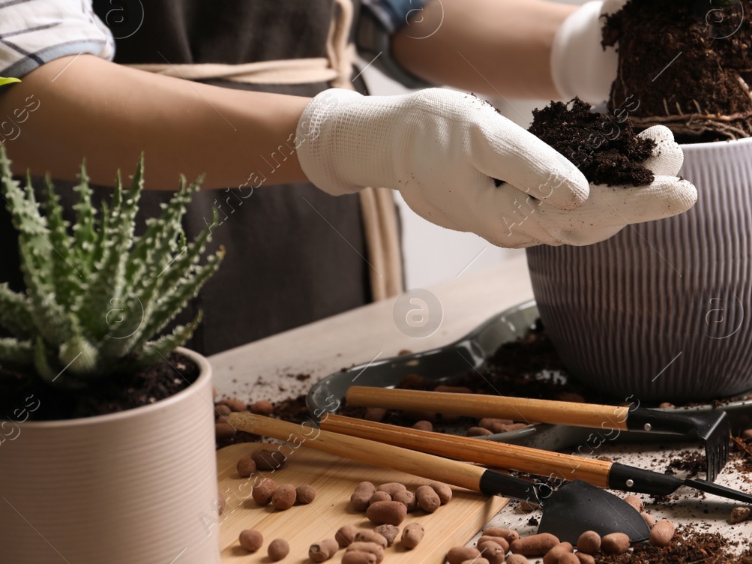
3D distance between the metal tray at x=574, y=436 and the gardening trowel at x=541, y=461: 5.4 cm
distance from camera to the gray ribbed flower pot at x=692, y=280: 85.3 cm
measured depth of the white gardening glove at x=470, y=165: 80.7 cm
